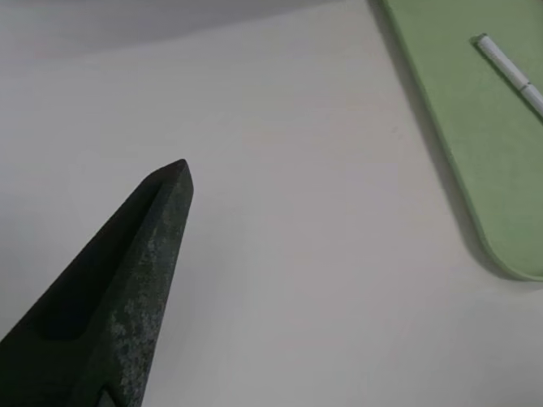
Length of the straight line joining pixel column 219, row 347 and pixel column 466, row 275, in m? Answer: approx 0.148m
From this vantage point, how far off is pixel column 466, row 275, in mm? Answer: That's 300mm.
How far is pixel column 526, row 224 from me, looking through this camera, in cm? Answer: Around 30.4cm.
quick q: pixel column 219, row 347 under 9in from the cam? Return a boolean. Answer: False
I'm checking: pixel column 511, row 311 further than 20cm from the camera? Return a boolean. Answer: True
